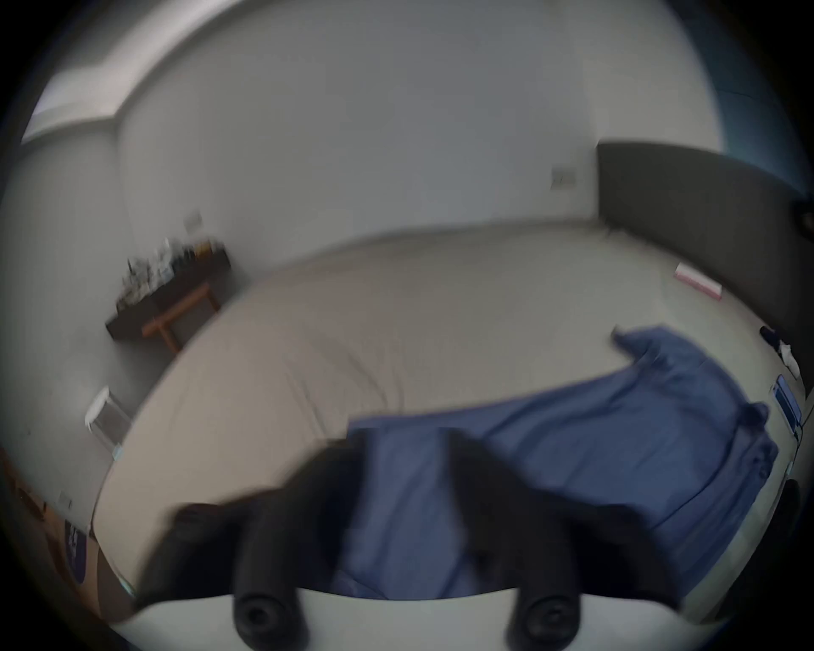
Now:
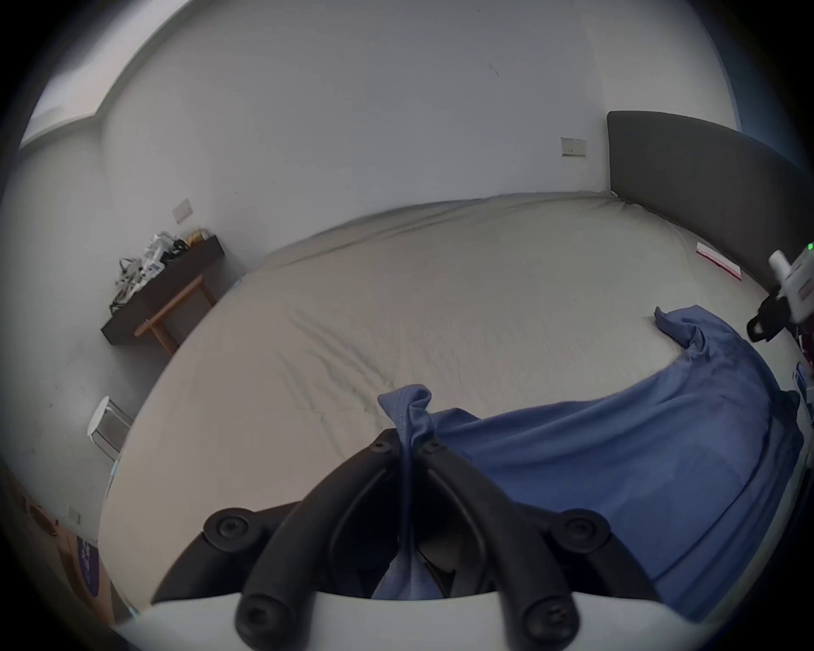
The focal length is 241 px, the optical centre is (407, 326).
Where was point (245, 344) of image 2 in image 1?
[250, 349]
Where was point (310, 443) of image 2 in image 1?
[306, 430]
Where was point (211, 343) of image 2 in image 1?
[217, 346]
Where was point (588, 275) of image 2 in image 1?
[558, 298]
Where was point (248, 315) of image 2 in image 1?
[253, 323]
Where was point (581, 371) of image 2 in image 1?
[537, 380]
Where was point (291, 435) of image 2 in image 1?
[290, 424]
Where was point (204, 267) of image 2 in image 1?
[210, 274]
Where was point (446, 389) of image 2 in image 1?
[420, 390]
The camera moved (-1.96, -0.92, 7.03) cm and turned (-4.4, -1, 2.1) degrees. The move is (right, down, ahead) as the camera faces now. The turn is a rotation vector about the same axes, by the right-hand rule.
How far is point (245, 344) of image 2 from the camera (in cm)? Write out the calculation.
Match in image 1: (250, 349)
Lens distortion: too large to triangulate
Depth ≈ 46.8 cm
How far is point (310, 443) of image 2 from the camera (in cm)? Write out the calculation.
Match in image 1: (306, 430)
Lens distortion: too large to triangulate
Depth ≈ 25.5 cm
